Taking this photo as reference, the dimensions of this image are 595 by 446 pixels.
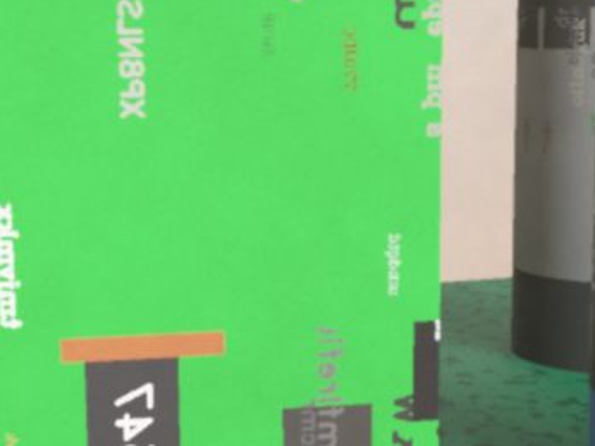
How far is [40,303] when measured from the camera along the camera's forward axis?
211mm

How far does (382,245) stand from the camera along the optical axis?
0.725ft

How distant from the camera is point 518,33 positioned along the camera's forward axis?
25.32 inches

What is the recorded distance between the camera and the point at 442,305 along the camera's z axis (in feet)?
2.524

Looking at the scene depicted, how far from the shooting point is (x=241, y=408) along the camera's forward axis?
22.0 cm

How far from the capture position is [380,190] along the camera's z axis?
220 millimetres

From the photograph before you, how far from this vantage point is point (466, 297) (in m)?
0.792

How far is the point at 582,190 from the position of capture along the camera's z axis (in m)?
0.617
